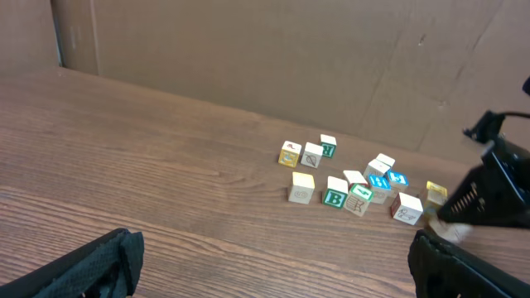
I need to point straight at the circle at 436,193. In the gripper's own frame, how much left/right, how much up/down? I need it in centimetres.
right 26.7 centimetres and down 17.4 centimetres

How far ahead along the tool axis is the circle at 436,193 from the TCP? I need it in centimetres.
27.7 centimetres

